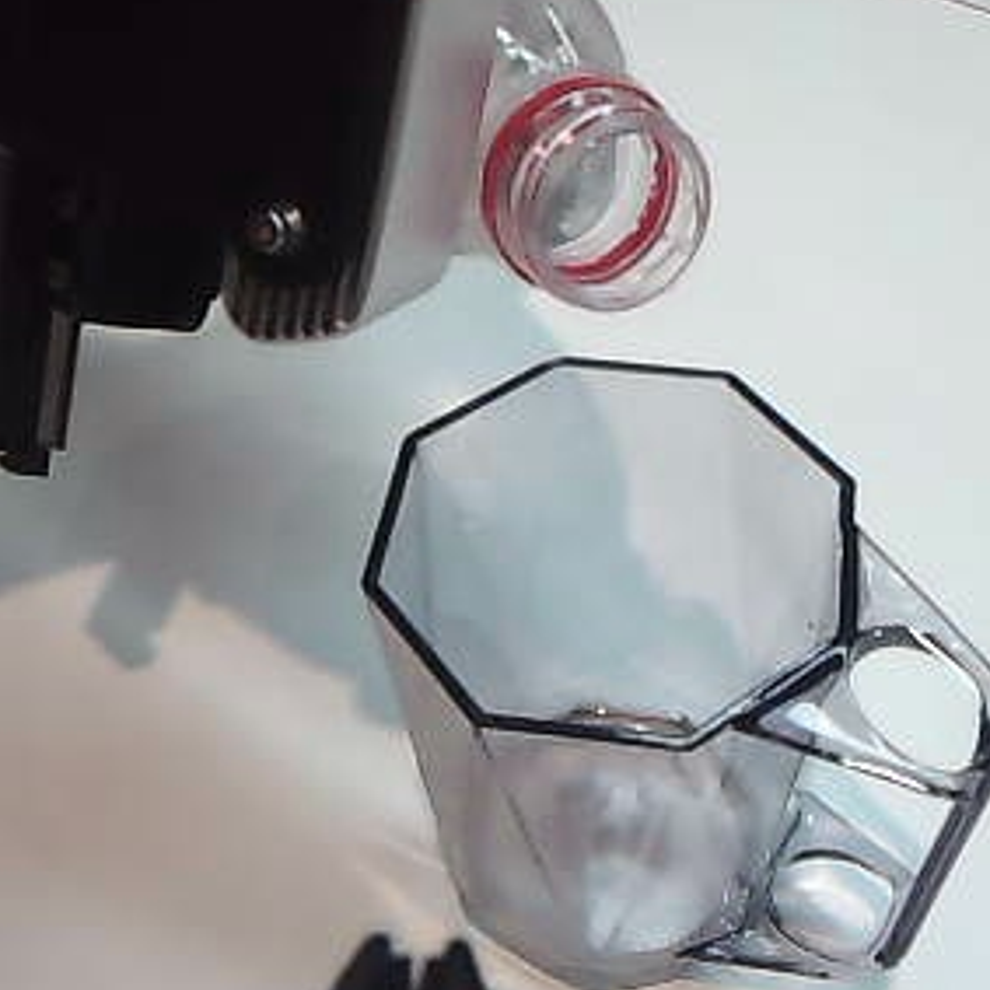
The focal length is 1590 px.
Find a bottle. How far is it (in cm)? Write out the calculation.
Location: (596, 183)
Endpoints: (481, 187), (634, 82)
Span in pixels = √((634 - 481)² + (187 - 82)²) = 186 px
True span ≈ 2.6 cm
Depth = focal length · true span / span in pixels = 1590 · 2.6 / 186 = 22.2 cm
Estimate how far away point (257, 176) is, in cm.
20.2
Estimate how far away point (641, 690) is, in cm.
33.9
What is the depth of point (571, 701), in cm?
34.0
